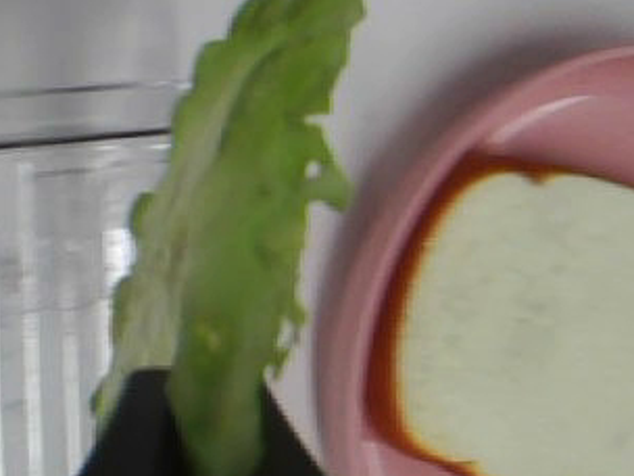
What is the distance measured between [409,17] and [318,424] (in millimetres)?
132

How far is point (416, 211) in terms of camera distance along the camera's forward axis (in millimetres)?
305

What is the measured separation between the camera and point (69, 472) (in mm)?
294

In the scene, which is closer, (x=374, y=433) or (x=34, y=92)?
(x=34, y=92)

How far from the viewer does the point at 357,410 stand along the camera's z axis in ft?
1.03

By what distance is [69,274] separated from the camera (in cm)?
28.5

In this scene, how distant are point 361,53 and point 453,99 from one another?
0.04 m

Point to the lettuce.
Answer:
(230, 278)

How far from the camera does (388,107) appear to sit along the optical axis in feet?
1.07

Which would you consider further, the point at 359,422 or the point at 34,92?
the point at 359,422

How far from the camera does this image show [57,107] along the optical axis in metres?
0.28

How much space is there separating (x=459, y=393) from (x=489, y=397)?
0.036ft

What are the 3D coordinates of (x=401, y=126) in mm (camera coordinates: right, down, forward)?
(27, -35, 331)

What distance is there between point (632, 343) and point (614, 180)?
0.06 metres

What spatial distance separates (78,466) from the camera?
11.63 inches

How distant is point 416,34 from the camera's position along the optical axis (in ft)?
1.08

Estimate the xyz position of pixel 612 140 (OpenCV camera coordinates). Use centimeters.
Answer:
(9.8, -3.3, 36.3)

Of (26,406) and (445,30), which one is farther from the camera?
(445,30)
